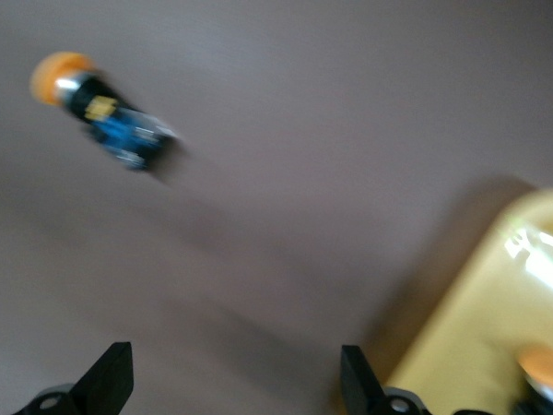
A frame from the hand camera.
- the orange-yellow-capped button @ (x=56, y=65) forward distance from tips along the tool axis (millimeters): 71
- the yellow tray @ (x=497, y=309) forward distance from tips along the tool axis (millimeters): 85
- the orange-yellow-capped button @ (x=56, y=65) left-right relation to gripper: left
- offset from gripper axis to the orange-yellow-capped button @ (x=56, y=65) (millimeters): left: 115, up: 149
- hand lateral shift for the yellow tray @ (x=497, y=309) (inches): right: 7
